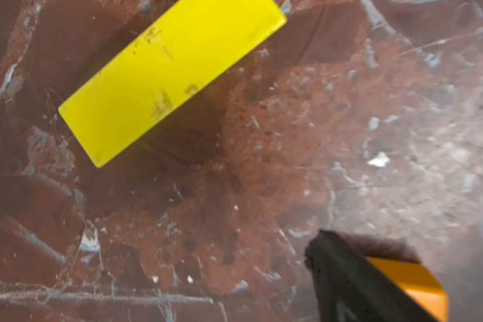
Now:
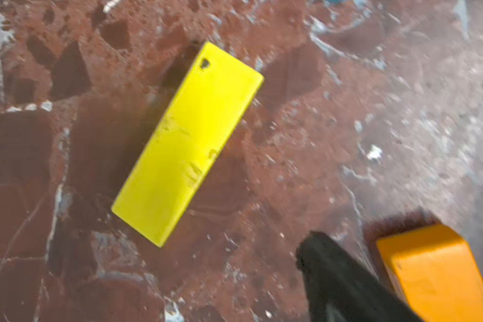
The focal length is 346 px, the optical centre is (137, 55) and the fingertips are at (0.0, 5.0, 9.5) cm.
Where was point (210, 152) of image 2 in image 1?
[190, 87]
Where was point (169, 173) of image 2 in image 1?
[135, 93]
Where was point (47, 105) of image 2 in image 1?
out of view
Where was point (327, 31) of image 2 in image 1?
out of view
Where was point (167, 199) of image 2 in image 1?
[122, 121]
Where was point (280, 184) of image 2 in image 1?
[255, 154]
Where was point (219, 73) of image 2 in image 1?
out of view
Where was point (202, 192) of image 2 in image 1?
[165, 129]
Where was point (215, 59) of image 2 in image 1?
out of view
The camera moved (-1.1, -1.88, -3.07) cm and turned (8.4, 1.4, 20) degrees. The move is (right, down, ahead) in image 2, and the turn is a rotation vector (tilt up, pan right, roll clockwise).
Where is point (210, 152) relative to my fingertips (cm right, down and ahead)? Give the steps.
Match in image 1: (190, 87)
Lens distortion: small, but non-square pixels can throw off triangulation
Depth: about 15.6 cm
Right of the camera: about 3.3 cm
Down from the camera: about 4.1 cm
From the fingertips = (right, down, depth) - fingertips = (3.3, 4.1, 15.6) - (0.0, 5.0, 9.5) = (3.3, -0.9, 6.1) cm
Between the fingers? no
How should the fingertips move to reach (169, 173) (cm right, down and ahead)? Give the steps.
Match in image 1: (135, 93)
Lens distortion: small, but non-square pixels can throw off triangulation
Depth: about 16.1 cm
Right of the camera: about 1.5 cm
Down from the camera: about 5.1 cm
From the fingertips = (right, down, depth) - fingertips = (1.5, 5.1, 16.1) - (0.0, 5.0, 9.5) = (1.5, 0.1, 6.6) cm
Between the fingers? no
